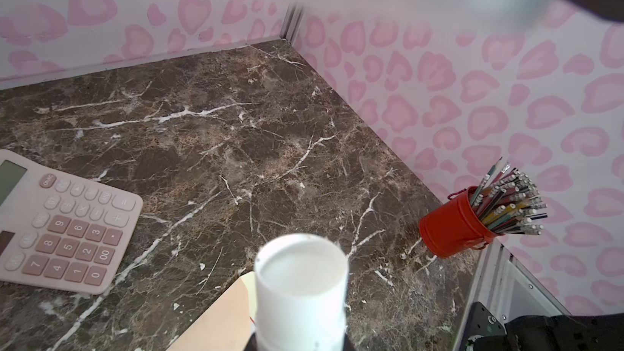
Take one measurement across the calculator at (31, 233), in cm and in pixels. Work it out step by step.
Physical span ≈ 11.8 cm
Endpoints: (15, 282), (54, 170)
Apparent span = √((54 - 15)² + (282 - 170)²) = 119 px
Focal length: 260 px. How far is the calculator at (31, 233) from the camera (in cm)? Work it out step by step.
Distance = focal length · physical span / apparent span = 260 · 11.8 / 119 = 25.8 cm
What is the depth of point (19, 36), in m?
0.350
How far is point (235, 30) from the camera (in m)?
0.603
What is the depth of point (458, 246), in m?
0.483
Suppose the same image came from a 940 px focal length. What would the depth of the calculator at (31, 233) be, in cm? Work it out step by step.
Distance = focal length · physical span / apparent span = 940 · 11.8 / 119 = 93.2 cm
